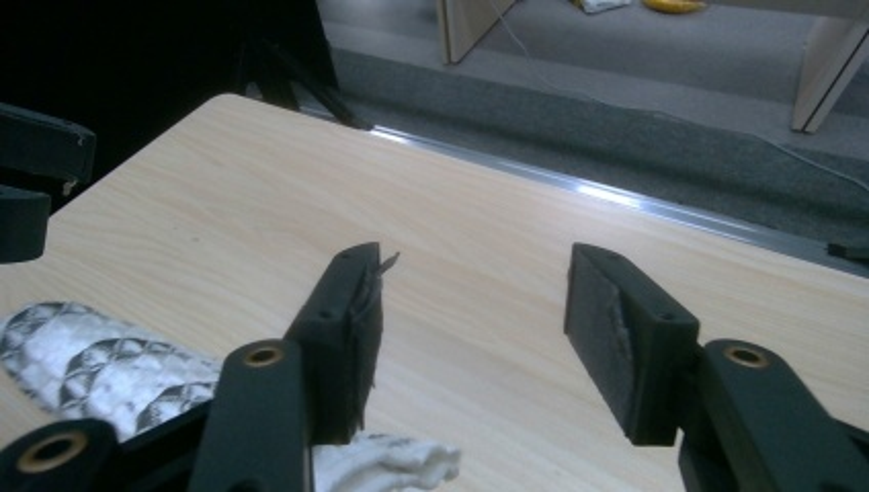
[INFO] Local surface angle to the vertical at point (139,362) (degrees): 42
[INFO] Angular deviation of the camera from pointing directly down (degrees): 39
